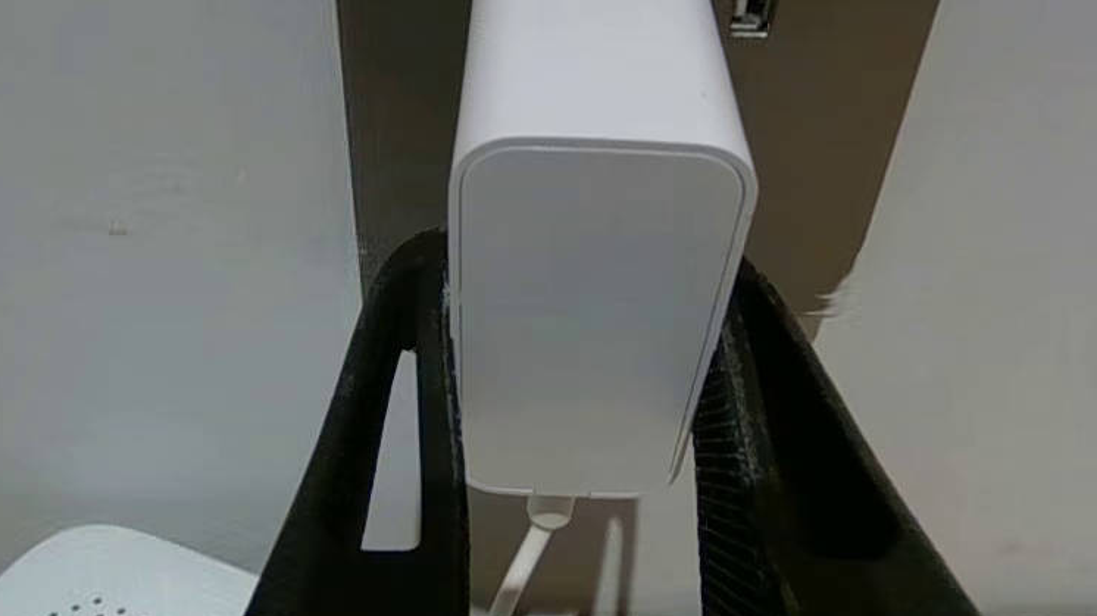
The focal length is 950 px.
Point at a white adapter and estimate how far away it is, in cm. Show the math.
Location: (606, 188)
Edge pixels: (449, 212), (750, 212)
Size in the image = 750 − 449 = 301 px
Actual size ≈ 2.9 cm
Distance = focal length × actual size / size in the image = 950 × 2.9 / 301 = 9.2 cm
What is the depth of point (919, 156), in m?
0.169
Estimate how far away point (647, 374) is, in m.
0.106
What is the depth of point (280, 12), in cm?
14.9
